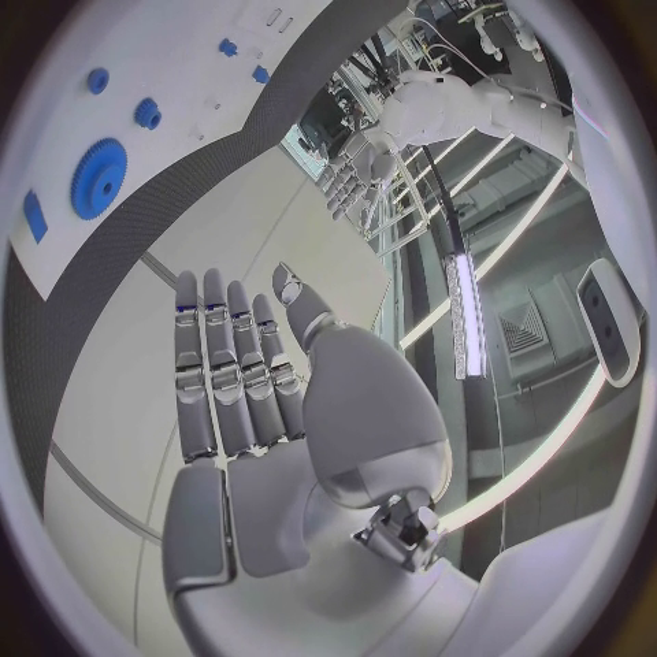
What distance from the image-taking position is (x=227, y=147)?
0.959 feet

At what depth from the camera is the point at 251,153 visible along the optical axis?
0.439 meters

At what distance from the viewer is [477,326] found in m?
0.498

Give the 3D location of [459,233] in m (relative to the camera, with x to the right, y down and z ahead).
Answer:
(0.531, -0.297, 0.567)

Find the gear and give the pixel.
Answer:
(99, 179)

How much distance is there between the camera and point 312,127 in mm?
1369

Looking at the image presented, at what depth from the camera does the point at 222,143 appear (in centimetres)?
26.1

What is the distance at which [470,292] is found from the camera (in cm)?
52.7

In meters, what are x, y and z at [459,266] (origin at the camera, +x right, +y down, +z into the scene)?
(0.507, -0.186, 0.561)

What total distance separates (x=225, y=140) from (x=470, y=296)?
0.787 m

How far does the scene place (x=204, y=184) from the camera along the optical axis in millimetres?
316

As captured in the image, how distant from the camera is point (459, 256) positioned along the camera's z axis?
562mm
